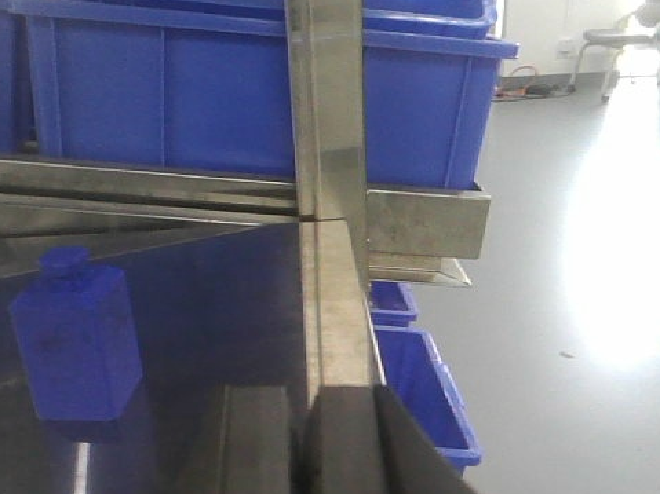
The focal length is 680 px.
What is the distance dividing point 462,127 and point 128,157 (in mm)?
330

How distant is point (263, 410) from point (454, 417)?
40.43 inches

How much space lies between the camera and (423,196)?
66.3 cm

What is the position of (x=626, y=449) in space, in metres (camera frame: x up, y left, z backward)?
(-0.414, -0.603, -1.428)

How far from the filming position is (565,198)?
295.5 centimetres

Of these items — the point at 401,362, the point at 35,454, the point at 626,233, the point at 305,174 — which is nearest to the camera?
the point at 35,454

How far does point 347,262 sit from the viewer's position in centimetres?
54.5

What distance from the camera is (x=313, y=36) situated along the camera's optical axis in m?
0.57

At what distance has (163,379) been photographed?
395mm

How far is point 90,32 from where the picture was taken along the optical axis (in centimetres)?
62.3

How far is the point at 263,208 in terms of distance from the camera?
65.7cm

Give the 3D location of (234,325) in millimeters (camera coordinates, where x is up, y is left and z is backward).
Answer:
(-53, 64, -456)

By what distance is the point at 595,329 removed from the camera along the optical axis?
189.2 centimetres

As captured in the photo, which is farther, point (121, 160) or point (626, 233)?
point (626, 233)

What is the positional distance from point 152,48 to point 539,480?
115.4cm

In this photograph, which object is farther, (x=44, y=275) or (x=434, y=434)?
(x=434, y=434)

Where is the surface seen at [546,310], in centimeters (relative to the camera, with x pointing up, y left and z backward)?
(-18.2, -62.2, -199.8)

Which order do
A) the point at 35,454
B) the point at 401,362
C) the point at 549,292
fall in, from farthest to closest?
the point at 549,292 → the point at 401,362 → the point at 35,454

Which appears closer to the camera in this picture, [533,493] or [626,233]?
[533,493]

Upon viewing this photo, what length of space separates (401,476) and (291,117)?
1.951ft

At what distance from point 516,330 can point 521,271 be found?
16.31 inches

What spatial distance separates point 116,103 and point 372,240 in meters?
0.28

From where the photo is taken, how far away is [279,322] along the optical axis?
1.505 ft
